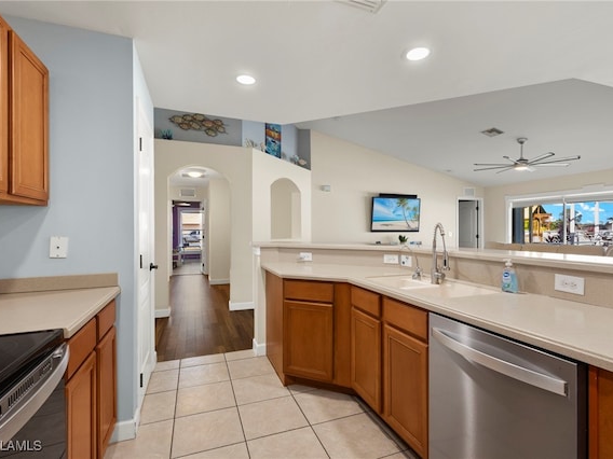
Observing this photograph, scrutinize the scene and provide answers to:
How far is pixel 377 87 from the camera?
8.07ft

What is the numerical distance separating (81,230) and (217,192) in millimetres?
5527

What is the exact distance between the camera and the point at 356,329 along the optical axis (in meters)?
2.10

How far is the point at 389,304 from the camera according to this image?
1776 mm

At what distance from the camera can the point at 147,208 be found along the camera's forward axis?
8.45 feet

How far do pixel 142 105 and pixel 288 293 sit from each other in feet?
5.84

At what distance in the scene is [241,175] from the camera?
474cm

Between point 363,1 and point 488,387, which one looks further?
point 363,1

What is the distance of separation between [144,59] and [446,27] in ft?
6.38

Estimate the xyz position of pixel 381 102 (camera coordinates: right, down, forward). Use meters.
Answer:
(0.69, -1.16, 2.76)

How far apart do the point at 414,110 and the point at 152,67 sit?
3963 mm

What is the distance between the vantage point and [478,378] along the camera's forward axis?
1.22 m

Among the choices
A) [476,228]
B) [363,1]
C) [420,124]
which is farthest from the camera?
[476,228]

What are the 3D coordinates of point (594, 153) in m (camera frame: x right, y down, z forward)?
(5.31, -1.40, 5.49)

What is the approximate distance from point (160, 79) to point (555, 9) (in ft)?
8.43

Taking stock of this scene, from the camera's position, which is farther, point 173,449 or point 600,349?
point 173,449

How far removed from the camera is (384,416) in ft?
5.98

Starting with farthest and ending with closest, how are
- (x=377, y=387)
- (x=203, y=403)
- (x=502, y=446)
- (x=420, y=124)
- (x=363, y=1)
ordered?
(x=420, y=124) → (x=203, y=403) → (x=377, y=387) → (x=363, y=1) → (x=502, y=446)

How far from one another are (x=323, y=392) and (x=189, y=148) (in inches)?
149

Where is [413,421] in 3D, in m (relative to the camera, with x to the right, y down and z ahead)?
(0.56, 1.01, 1.58)

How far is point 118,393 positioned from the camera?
6.14 ft

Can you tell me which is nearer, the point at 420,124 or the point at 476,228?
the point at 420,124

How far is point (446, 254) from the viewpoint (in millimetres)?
2052
